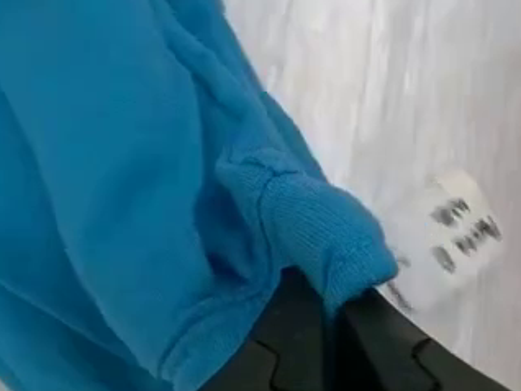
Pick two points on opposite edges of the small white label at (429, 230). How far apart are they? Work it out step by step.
Physical span ≈ 3.5 cm
Endpoints: (409, 200), (465, 283)
Span in pixels = √((465 − 409)² + (283 − 200)²) = 100 px
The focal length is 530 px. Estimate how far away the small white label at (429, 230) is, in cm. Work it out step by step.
Distance = focal length × physical span / span in pixels = 530 × 3.5 / 100 = 18.6 cm
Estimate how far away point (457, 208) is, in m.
0.195
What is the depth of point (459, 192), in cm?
19.6
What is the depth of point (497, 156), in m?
0.201
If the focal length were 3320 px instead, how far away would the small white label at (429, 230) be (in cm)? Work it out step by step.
Distance = focal length × physical span / span in pixels = 3320 × 3.5 / 100 = 116.2 cm
